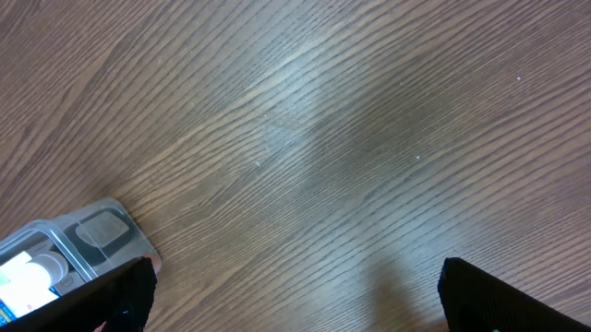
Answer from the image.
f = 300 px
[request] What's the front-to-back distance from the surface at 301,42 to the surface at 203,208, relative to the camera? Answer in a sentence.
[reply] Relative to the surface at 301,42, the surface at 203,208 is further back by 6.0cm.
[request] How far is the surface at 203,208 from the surface at 288,25? Answer in a sentence.
[reply] As the crow flies, the surface at 203,208 to the surface at 288,25 is 22.4cm.
[request] For this image, determine the depth of the surface at 288,25. Use a full sentence.
[reply] The distance from the camera to the surface at 288,25 comes out to 29.4cm.
[request] Identify the one closer to the camera: the surface at 69,309 or the surface at 178,87. Answer in a sentence.
[reply] Comparing the surface at 69,309 and the surface at 178,87, the smaller distance from the camera belongs to the surface at 69,309.
